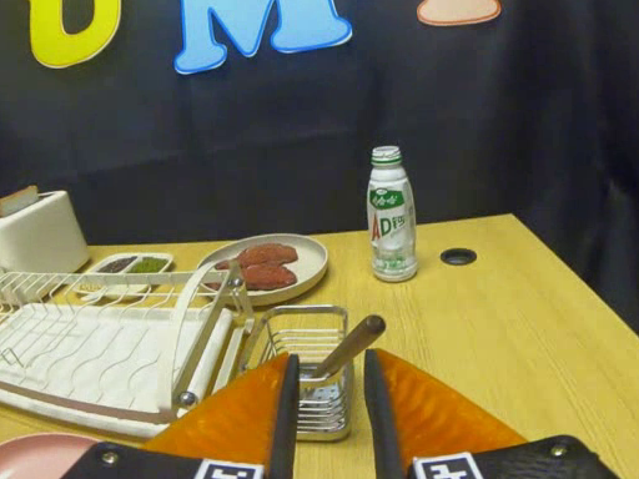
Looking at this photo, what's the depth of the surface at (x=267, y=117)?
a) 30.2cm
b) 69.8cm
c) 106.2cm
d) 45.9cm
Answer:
b) 69.8cm
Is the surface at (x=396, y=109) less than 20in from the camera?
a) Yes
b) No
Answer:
b) No
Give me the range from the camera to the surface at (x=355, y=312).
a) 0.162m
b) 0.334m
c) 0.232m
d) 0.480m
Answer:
d) 0.480m
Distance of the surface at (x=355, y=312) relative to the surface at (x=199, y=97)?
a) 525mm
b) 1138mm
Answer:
a) 525mm
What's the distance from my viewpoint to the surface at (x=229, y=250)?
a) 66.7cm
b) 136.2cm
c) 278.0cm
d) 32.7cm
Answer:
a) 66.7cm
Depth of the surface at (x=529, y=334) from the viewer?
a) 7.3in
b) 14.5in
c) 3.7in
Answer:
b) 14.5in
